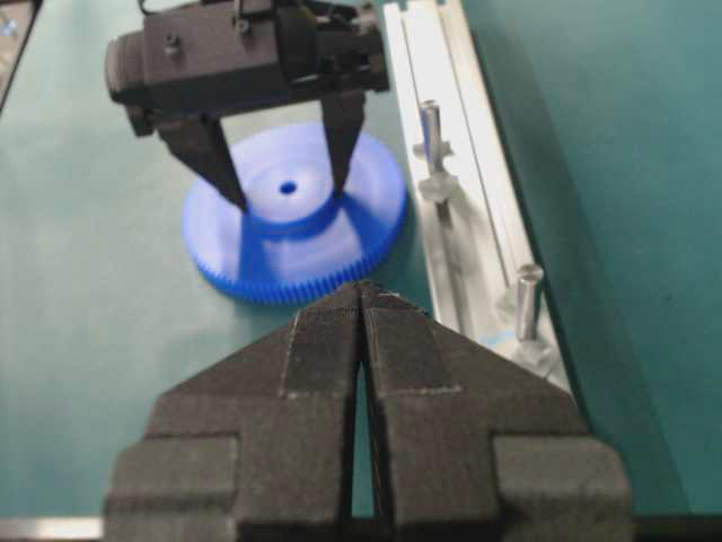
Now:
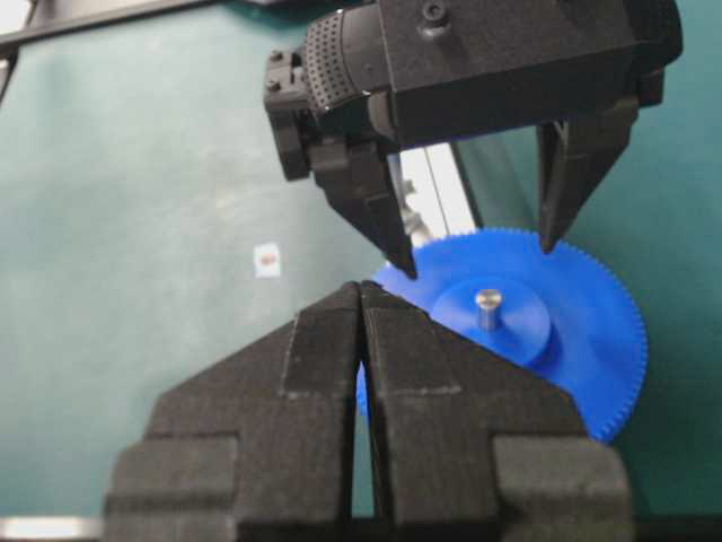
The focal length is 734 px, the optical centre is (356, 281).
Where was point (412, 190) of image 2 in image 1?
[449, 152]
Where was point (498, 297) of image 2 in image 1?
[538, 272]
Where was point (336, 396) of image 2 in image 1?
on the gripper
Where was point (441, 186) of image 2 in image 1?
[480, 149]
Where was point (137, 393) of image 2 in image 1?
[163, 353]
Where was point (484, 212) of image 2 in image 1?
[523, 177]
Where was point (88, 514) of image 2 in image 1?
hidden
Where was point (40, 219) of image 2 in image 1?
[65, 169]
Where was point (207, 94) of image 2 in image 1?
hidden
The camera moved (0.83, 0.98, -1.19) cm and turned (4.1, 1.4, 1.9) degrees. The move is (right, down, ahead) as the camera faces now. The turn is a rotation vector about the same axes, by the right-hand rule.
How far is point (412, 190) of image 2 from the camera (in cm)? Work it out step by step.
Match in image 1: (449, 152)
Lens distortion: small
Without the rotation = (449, 152) rotated by (-4.1, -1.4, -1.9) degrees = (427, 203)
Parallax in x = 427 − 412 = 15 px
Pixels from centre = 427 − 356 = 71 px
Depth = (focal length × move right − pixels from centre × move ahead) ÷ parallax = (734 × 0.83 − 71 × (-1.19)) ÷ 15 = (609.22 − (-84.49)) ÷ 15 = 693.71 ÷ 15 = 46.2 cm
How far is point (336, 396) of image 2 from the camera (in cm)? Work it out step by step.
Match in image 1: it moves with the camera, so can't triangulate
Estimated depth ≈ 9.8 cm
